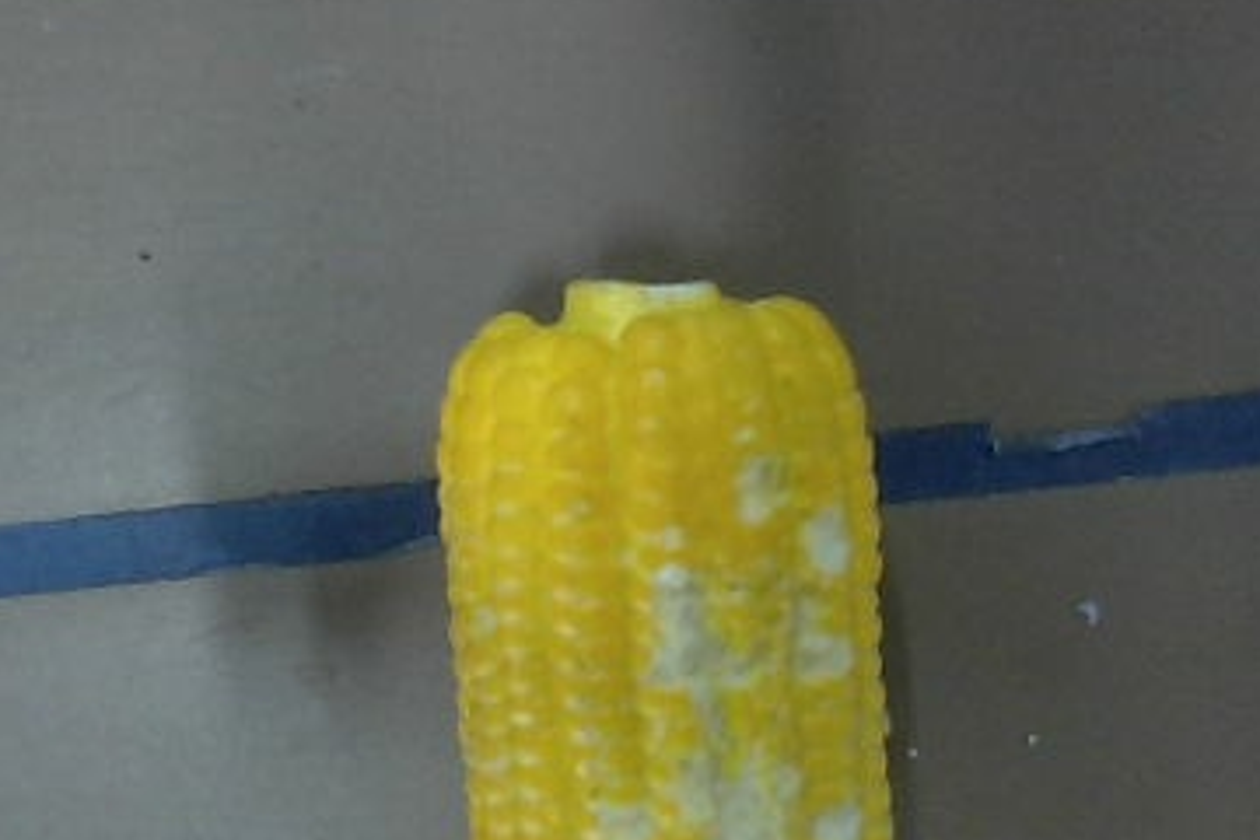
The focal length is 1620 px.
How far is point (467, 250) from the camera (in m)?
0.214
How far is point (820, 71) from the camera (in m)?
0.210
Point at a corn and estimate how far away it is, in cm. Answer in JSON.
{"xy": [656, 456], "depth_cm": 17.5}
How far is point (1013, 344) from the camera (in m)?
0.213
